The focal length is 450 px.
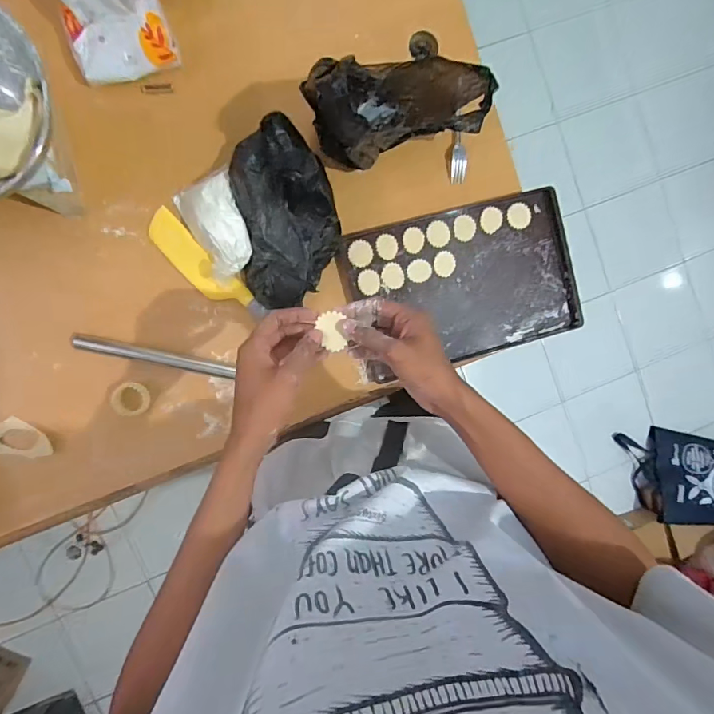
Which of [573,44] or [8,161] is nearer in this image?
[8,161]

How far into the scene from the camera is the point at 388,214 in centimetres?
72.4

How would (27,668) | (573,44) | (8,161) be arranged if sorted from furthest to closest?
1. (573,44)
2. (27,668)
3. (8,161)

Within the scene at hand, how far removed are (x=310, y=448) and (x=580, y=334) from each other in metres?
1.372

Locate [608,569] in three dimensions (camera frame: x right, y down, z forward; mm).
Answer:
(216, 183, 374)

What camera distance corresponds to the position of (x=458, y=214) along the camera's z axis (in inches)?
29.16

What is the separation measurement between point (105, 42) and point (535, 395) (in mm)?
1476

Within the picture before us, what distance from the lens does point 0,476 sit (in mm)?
686

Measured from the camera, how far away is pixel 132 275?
0.701 meters

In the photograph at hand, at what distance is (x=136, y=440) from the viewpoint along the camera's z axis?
0.702 meters

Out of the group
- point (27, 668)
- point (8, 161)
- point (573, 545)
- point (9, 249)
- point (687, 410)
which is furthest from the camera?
point (687, 410)

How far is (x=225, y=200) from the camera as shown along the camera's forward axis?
66.4cm

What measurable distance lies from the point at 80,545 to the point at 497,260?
1.444 m

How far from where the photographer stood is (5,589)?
1.325 m

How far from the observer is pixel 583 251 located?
60.70 inches

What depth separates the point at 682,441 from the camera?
61.02 inches

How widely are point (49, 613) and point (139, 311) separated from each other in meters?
1.224

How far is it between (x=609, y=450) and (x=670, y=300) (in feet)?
2.144

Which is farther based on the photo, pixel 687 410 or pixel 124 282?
pixel 687 410

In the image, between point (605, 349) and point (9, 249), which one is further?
point (605, 349)

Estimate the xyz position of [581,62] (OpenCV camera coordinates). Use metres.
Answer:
(0.762, -0.995, 1.546)

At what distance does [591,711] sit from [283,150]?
2.047 ft

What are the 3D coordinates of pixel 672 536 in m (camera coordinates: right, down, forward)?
(1.135, 0.644, 1.558)
